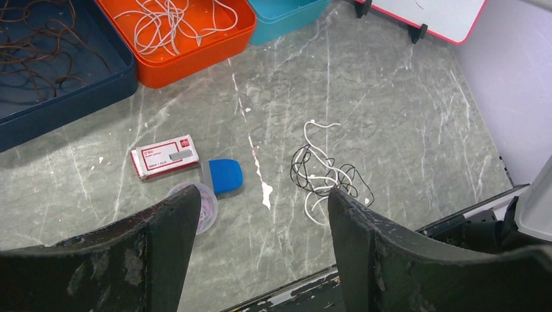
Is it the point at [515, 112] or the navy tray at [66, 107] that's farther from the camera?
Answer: The point at [515, 112] is the farther one.
